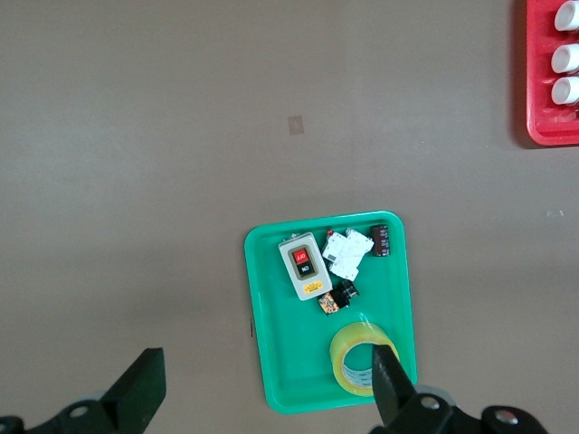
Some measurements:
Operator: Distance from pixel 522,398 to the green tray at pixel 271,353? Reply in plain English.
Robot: 18.6 inches or so.
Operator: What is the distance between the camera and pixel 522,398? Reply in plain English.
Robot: Approximately 25.3 inches.
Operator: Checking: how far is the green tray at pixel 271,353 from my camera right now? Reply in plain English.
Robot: I'd estimate 23.9 inches.
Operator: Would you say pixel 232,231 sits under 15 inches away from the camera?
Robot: No
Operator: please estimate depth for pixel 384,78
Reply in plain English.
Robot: The depth is 22.5 inches.
